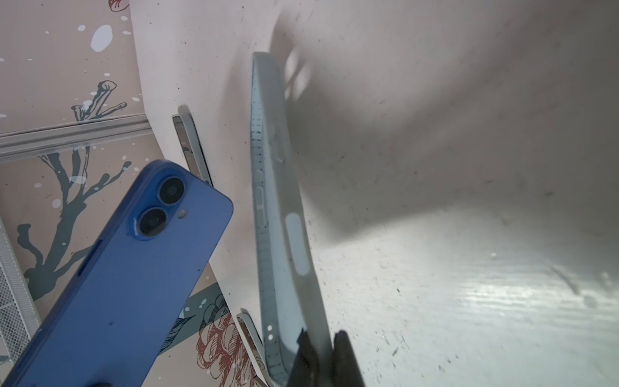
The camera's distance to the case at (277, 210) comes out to 10cm.
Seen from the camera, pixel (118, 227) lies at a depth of 13cm.
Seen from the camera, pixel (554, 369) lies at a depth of 8cm.
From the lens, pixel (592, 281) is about 7cm away.
